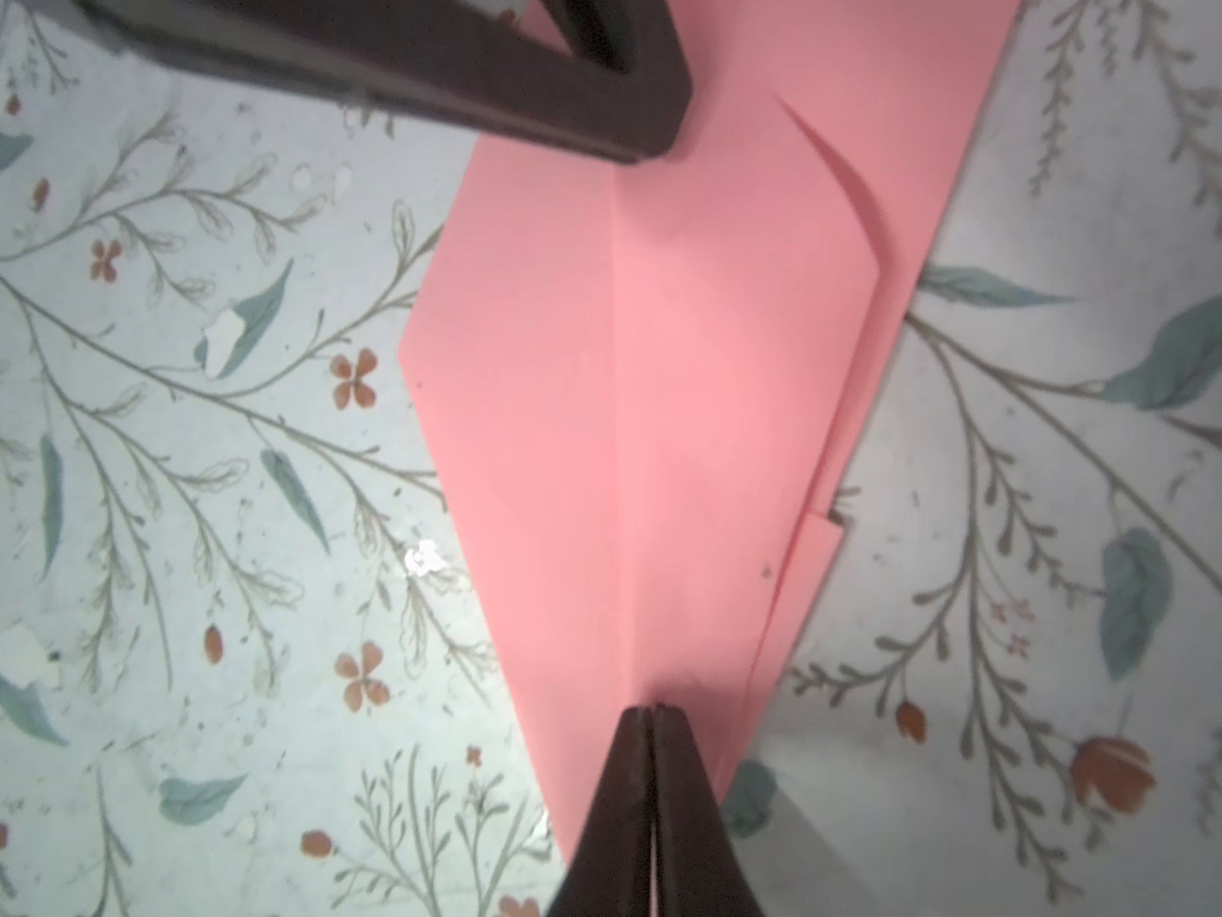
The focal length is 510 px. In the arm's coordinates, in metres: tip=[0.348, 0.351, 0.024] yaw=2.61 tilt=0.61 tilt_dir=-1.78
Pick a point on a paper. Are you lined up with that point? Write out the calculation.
Paper: pixel (656, 319)
Going straight down, the gripper lands at: (655, 727)
Offset right in the image ≈ 0.002 m
Offset up in the image ≈ 0.074 m
Image right, in the arm's axes = (cos(yaw), sin(yaw)) = (cos(2.61), sin(2.61)) = (-0.862, 0.507)
Image up, in the arm's axes = (-sin(yaw), cos(yaw)) = (-0.507, -0.862)
Move = offset right · image right + offset up · image up = 0.002 · (-0.862, 0.507) + 0.074 · (-0.507, -0.862) = (-0.039, -0.063) m
New position = tip + move = (0.348, 0.351) + (-0.039, -0.063) = (0.309, 0.288) m
Length of the move = √((-0.039)² + (-0.063)²) = 0.074 m
Lined up (within 0.02 m)? 0.074 ≥ 0.02, so no
